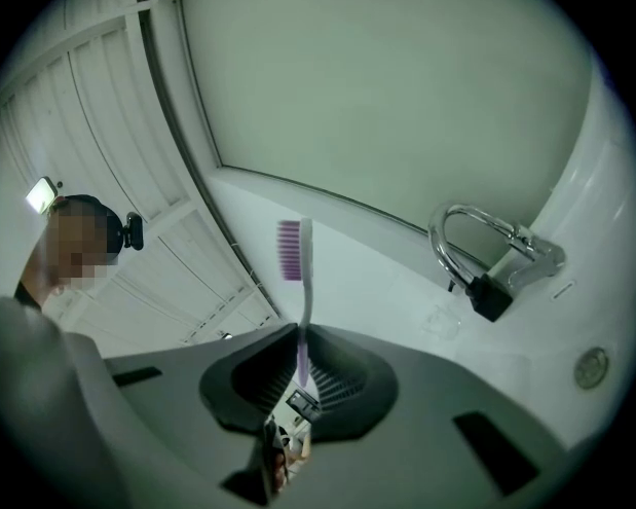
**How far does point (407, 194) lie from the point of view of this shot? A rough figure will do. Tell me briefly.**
Roughly 464 mm.

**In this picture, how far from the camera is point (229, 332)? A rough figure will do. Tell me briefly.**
2903 mm from the camera.

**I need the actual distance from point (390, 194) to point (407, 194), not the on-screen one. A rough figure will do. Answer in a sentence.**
The distance is about 58 mm.

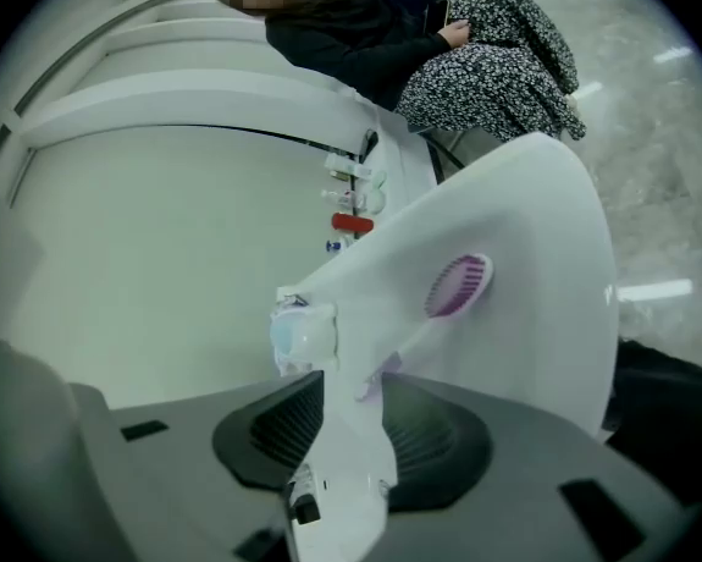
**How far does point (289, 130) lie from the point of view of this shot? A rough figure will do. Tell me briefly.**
Roughly 746 mm.

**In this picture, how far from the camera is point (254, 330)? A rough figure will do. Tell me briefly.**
577 mm from the camera.

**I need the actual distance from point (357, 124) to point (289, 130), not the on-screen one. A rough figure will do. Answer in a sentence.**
The distance is about 332 mm.

